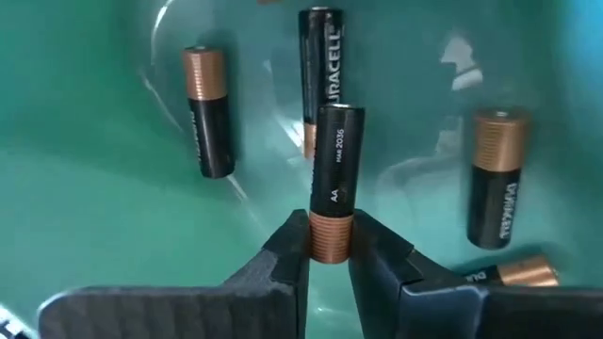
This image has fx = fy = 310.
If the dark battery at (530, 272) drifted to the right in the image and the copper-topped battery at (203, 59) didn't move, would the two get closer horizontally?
no
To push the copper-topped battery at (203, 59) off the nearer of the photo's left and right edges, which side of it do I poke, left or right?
right
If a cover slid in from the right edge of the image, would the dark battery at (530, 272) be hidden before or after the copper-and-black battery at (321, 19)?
before
